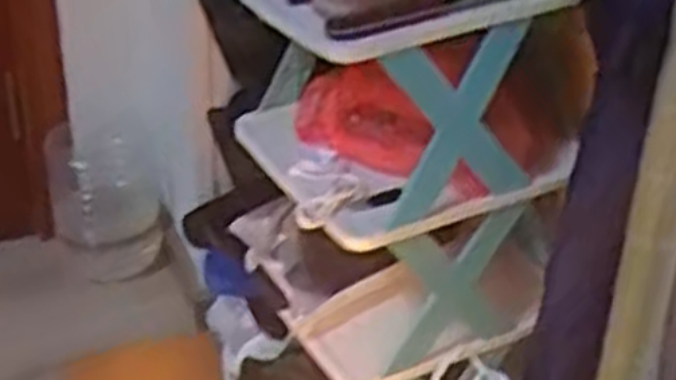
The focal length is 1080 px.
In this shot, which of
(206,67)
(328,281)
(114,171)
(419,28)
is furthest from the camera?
(114,171)

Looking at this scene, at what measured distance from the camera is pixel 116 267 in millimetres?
1519

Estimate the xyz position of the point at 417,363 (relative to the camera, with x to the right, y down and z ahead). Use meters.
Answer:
(0.072, 0.158, 0.981)

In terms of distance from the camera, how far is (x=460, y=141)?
0.88m

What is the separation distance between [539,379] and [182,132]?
0.59 meters

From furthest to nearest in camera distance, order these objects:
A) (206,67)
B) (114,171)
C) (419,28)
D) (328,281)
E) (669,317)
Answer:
(114,171) > (206,67) > (328,281) > (669,317) > (419,28)

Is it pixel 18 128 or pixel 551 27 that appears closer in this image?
pixel 551 27

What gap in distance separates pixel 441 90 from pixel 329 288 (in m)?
0.26

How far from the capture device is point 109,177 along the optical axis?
1505mm

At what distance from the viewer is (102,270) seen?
1511mm

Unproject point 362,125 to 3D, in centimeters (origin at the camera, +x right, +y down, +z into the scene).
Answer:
(2.2, -5.8, 96.0)

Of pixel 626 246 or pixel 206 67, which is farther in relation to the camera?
pixel 206 67

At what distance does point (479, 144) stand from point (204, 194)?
0.62 m

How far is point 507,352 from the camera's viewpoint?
1008 millimetres

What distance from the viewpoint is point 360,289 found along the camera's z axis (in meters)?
1.03

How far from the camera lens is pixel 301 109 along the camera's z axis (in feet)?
3.34

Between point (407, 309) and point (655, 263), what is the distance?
0.837ft

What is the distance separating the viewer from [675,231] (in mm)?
867

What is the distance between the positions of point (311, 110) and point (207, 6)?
0.29m

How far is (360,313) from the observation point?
103.8 cm

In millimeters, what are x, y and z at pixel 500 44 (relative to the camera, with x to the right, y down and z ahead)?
(128, -114, 843)

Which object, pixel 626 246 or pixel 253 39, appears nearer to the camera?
pixel 626 246

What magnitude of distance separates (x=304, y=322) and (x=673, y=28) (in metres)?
0.43
